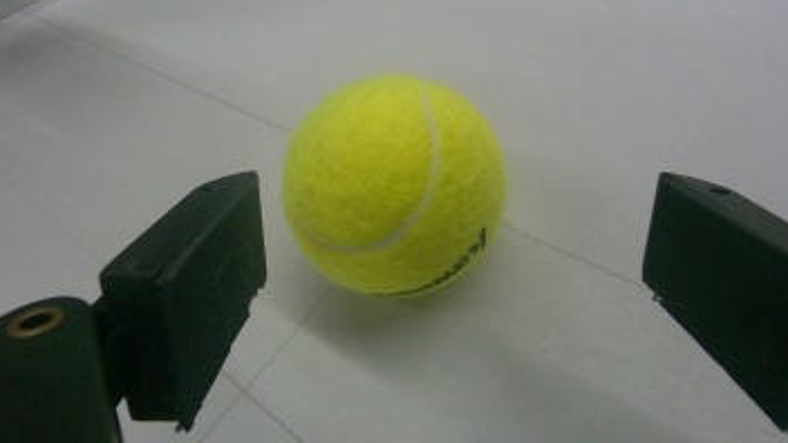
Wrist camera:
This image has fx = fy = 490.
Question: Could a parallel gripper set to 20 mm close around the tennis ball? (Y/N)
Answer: N

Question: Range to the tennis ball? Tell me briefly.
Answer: Estimated at 122 mm.

